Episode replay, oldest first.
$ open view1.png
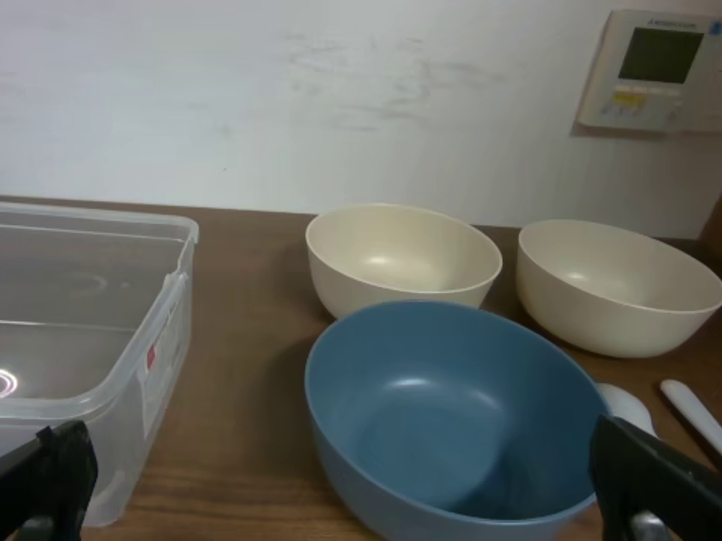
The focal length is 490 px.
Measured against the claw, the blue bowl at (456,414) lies right.
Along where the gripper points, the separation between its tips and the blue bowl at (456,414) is 7.3 inches.
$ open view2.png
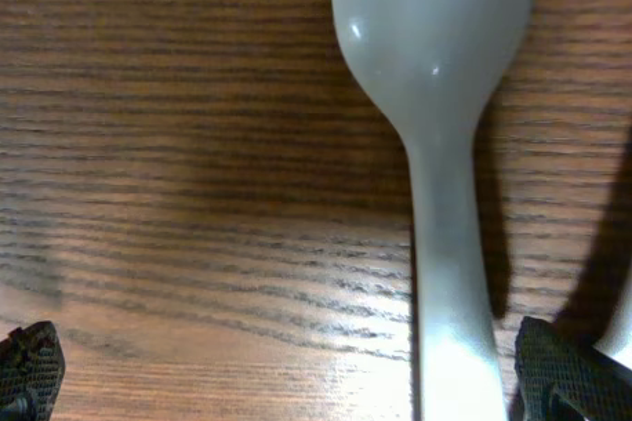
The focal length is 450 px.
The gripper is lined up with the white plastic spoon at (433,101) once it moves 1.2 inches to the right and 2.0 inches up.
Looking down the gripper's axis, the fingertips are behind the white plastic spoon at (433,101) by 0.5 inches.
